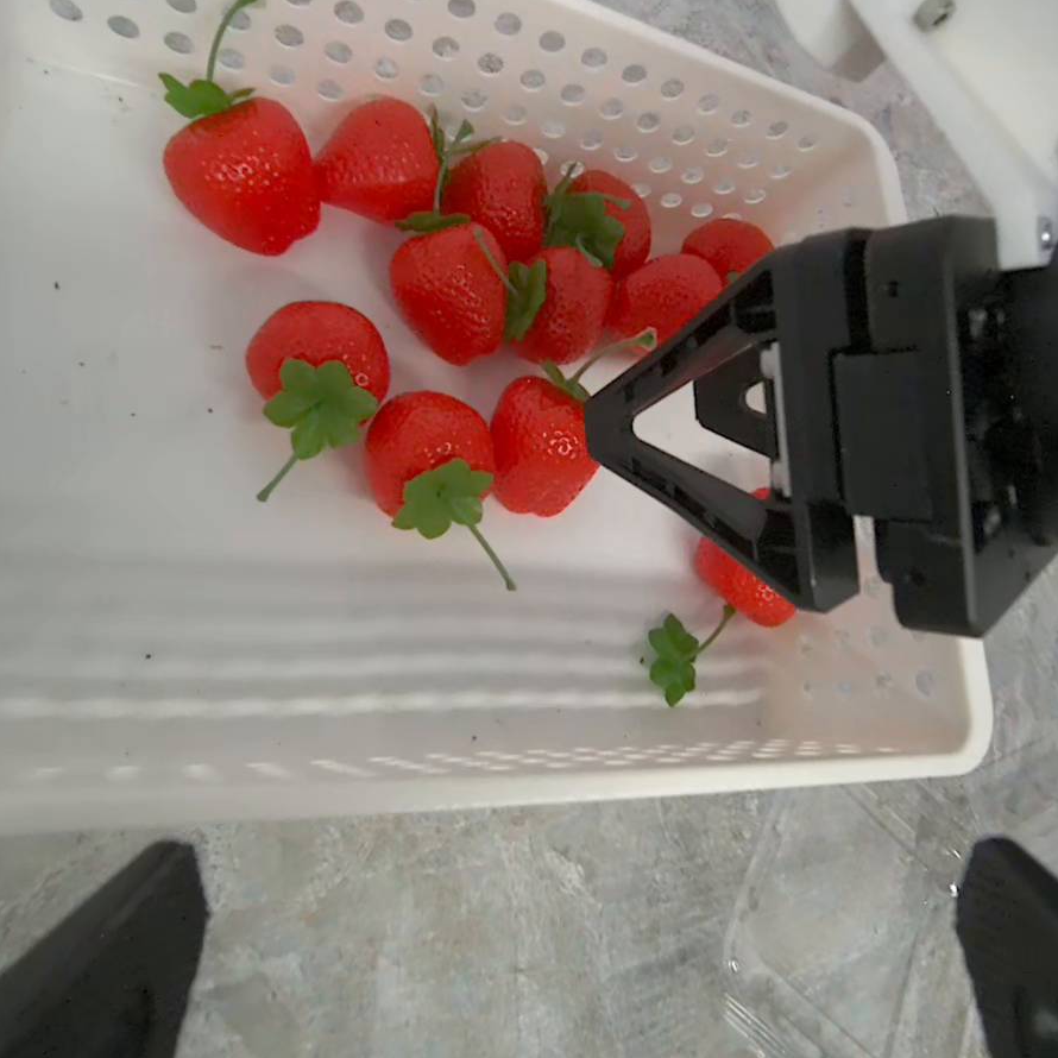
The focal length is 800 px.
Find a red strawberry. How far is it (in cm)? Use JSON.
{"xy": [497, 188], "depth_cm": 26.9}
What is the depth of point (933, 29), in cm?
15.2
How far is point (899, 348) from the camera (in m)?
0.132
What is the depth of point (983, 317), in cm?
13.3
